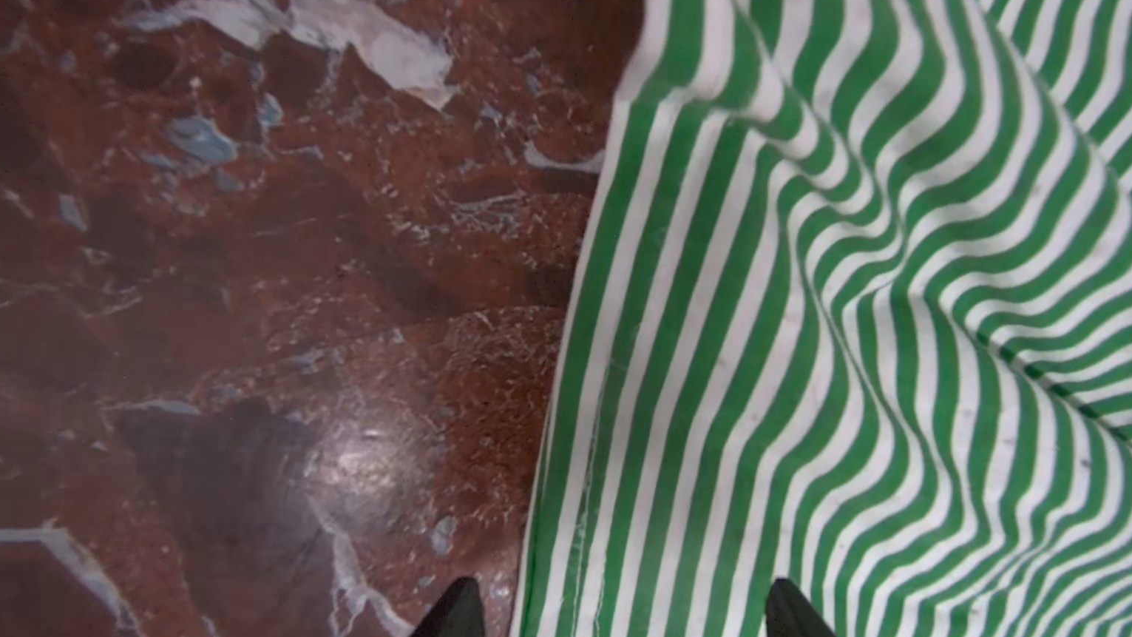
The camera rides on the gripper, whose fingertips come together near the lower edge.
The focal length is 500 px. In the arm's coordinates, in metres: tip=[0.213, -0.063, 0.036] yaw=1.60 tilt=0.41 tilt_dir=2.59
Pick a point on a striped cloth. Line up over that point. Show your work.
Striped cloth: at (950, 372)
Where the gripper would land: (595, 524)
Offset right in the image: about 0.092 m
Offset up in the image: about 0.034 m
Image right, in the arm's axes = (cos(yaw), sin(yaw)) = (cos(1.60), sin(1.60)) = (-0.029, 1.000)
Image up, in the arm's axes = (-sin(yaw), cos(yaw)) = (-1.000, -0.029)
Move = offset right * image right + offset up * image up = 0.092 * (-0.029, 1.000) + 0.034 * (-1.000, -0.029) = (-0.037, 0.091) m
Target = tip + move = (0.213, -0.063) + (-0.037, 0.091) = (0.176, 0.028) m
Length of the move = sqrt((-0.037)^2 + 0.091^2) = 0.098 m
Lined up before moving (within 0.02 m)? 0.098 >= 0.02, so no
